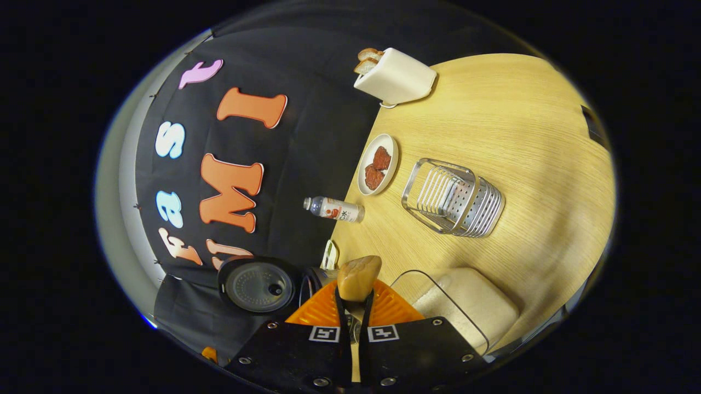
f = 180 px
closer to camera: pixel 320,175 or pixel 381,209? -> That would be pixel 381,209.
